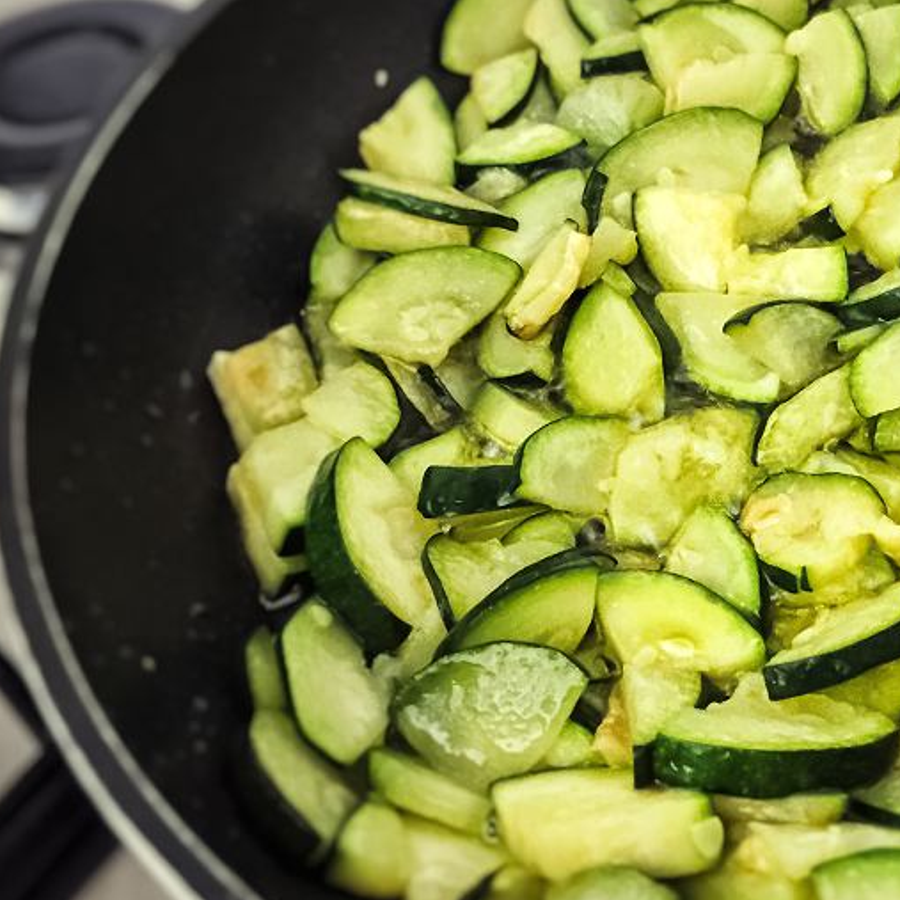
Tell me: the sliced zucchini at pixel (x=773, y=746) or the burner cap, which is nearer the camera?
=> The sliced zucchini.
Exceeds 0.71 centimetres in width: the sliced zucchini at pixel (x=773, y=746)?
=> Yes.
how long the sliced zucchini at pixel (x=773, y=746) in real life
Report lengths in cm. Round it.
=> 4 centimetres.
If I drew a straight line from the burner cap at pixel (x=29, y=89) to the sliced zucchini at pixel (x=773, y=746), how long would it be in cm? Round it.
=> 28 centimetres.
